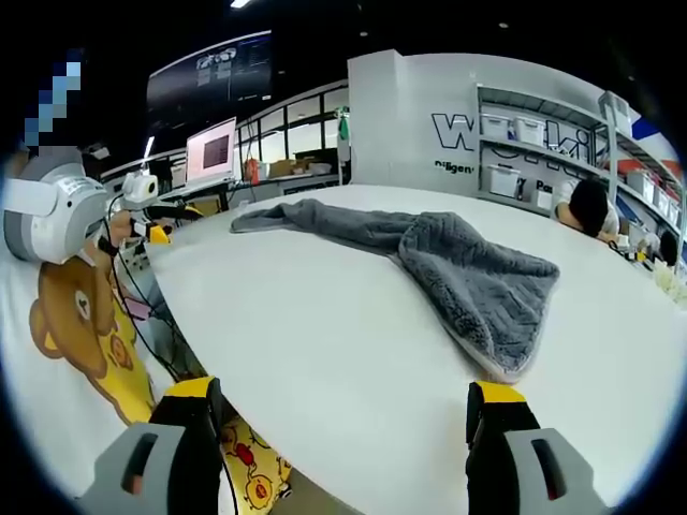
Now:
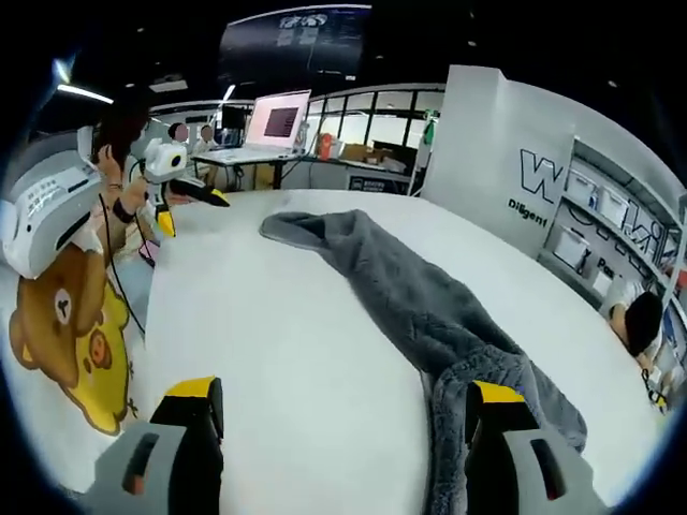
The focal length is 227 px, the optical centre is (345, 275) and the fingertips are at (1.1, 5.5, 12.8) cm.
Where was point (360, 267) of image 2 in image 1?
[319, 219]
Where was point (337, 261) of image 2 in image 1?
[300, 226]
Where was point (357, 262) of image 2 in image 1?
[316, 217]
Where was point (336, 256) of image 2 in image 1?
[299, 224]
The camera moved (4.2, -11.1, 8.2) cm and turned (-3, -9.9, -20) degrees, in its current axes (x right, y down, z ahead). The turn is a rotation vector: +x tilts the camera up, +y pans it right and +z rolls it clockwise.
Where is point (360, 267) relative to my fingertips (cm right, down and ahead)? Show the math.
In image 1: (319, 219)
Lens distortion: small
Without the rotation = (319, 219) rotated by (3, 9.9, 20) degrees = (381, 207)
Disparity in y = 207 − 267 = -60 px
Pixels from centre = 207 − 275 = -68 px
Depth = (focal length × move down − pixels from centre × move ahead) ÷ disparity = (227 × (-11.1) − (-68) × 8.2) ÷ (-60) = (-2519.7 − (-557.6)) ÷ (-60) = -1962.1 ÷ (-60) = 32.7 cm
Right of the camera = (x − centre x) × depth ÷ focal length = (360 − 345) × 32.7 ÷ 227 = 2.2 cm
Down from the camera = (y − centre y) × depth ÷ focal length = (267 − 275) × 32.7 ÷ 227 = -1.2 cm
From the fingertips = (right, down, depth) − fingertips = (2.2, -1.2, 32.7) − (1.1, 5.5, 12.8) = (1.1, -6.7, 19.9) cm
Between the fingers? no
